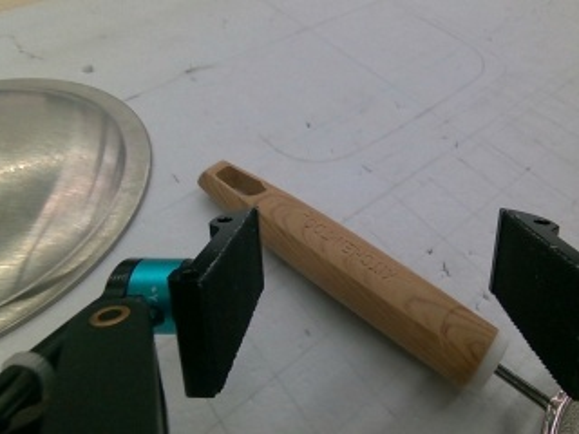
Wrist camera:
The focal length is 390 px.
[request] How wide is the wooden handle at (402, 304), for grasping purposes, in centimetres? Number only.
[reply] 2.0
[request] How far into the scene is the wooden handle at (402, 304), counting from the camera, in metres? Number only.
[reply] 0.115
